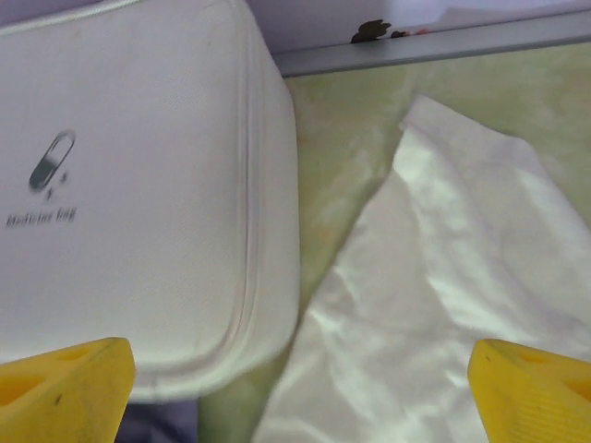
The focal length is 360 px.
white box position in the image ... (138, 184)
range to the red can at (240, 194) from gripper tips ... no red can in this image
